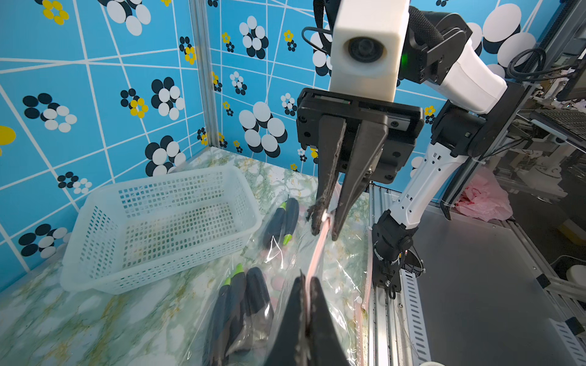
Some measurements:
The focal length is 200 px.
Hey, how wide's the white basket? Somewhere near 25.5 centimetres.
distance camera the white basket That's 56.5 centimetres.
